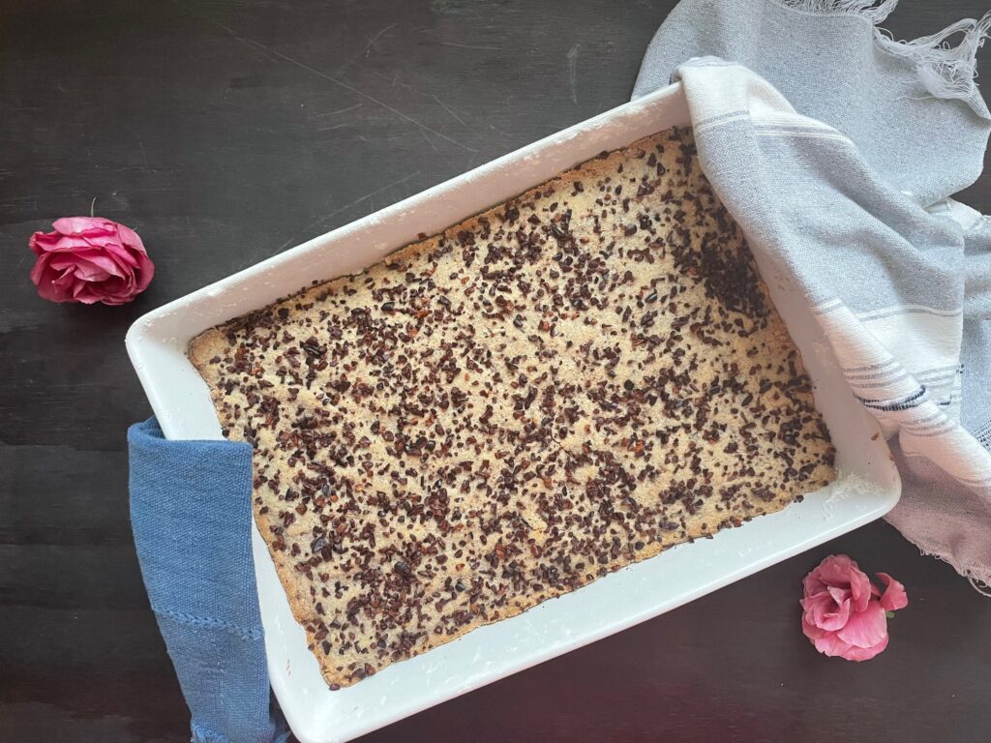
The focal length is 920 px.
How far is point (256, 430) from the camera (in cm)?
48.8
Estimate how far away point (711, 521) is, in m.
0.501
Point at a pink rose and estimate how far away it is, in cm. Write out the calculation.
Location: (90, 261)
Endpoints: (34, 252), (154, 267)
Apparent size = sqrt((154 - 34)^2 + (267 - 252)^2) = 121 px
Actual size ≈ 6.3 cm
Distance from the camera = focal length * actual size / apparent size = 920 * 6.3 / 121 = 47.9 cm
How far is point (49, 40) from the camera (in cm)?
51.4
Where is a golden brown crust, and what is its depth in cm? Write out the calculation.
Location: (517, 409)
Endpoints: (258, 519), (769, 300)
Apparent size = sqrt((769 - 258)^2 + (519 - 300)^2) = 556 px
Actual size ≈ 29.8 cm
Distance from the camera = focal length * actual size / apparent size = 920 * 29.8 / 556 = 49.3 cm
